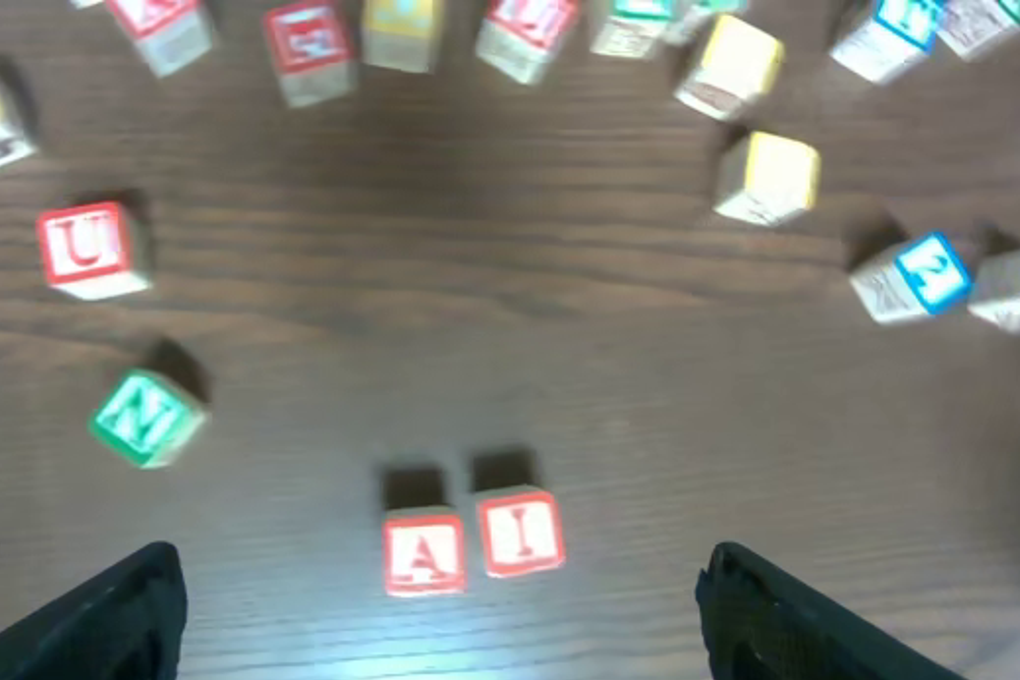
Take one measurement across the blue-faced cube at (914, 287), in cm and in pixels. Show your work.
True size ≈ 3.5 cm
Opposite edges: (893, 248), (931, 317)
Apparent size = √((931 − 893)² + (317 − 248)²) = 79 px
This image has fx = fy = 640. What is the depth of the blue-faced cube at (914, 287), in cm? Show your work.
Distance = focal length × true size ÷ apparent size = 640 × 3.5 ÷ 79 = 28.4 cm
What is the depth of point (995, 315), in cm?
31.8
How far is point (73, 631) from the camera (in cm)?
7.1
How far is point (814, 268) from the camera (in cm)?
31.9
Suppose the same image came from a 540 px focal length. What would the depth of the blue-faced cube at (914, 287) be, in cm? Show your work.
Distance = focal length × true size ÷ apparent size = 540 × 3.5 ÷ 79 = 23.9 cm
